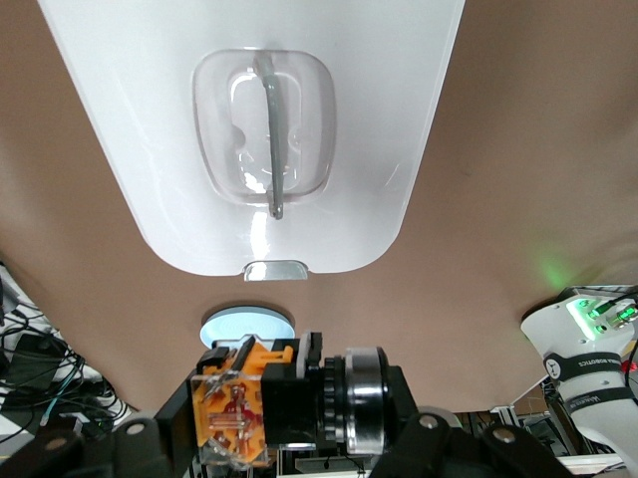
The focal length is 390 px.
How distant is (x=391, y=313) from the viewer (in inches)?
30.09

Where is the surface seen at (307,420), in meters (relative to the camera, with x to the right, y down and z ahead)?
(-0.004, 0.058, 0.123)

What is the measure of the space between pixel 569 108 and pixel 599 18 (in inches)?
3.81

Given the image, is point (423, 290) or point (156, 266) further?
point (423, 290)

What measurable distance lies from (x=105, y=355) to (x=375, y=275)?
602mm

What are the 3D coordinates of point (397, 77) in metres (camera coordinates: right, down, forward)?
(0.049, -0.106, 0.249)

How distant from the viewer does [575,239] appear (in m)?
0.637

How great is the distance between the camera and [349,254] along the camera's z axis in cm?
37.6

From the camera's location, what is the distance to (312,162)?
295mm

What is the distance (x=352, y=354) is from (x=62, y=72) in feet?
1.367

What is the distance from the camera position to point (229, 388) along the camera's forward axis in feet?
0.414

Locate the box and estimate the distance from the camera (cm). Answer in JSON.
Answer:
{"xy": [130, 100], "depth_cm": 24.4}

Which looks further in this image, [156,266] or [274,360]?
[156,266]

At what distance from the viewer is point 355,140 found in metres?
0.283

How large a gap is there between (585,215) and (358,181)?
18.64 inches

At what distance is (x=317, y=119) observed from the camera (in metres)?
0.268

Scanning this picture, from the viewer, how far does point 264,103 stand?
0.254 meters

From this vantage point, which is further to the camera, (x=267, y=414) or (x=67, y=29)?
(x=67, y=29)
